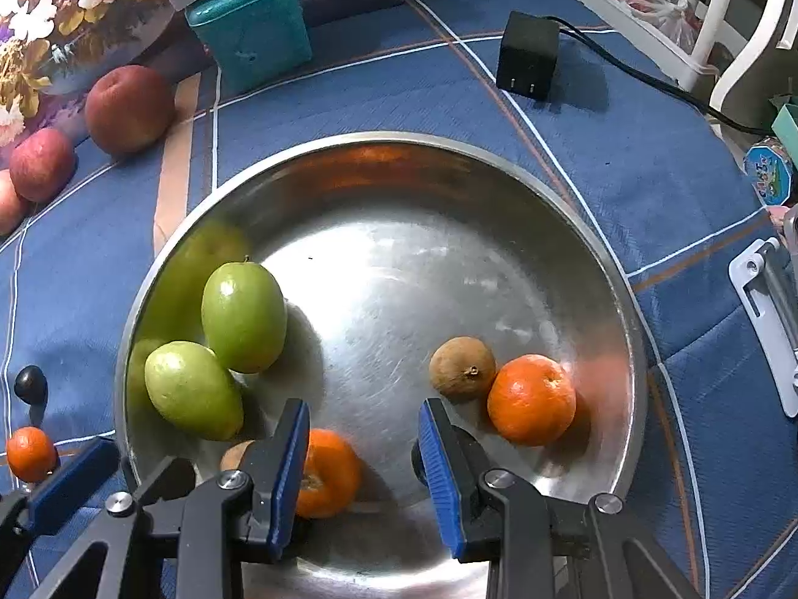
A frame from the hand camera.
Do you know how wide the brown kiwi is? Use a full sentence.
Measured across, the brown kiwi comes to 2.6 centimetres.
What's the z-distance of the black charger from the camera? Use a full sentence.
The camera's distance to the black charger comes out to 17.1 centimetres.
Tell me how far into the scene the brown kiwi sits, measured from the camera. Use a full sentence.
The distance between the lens and the brown kiwi is 13.5 centimetres.
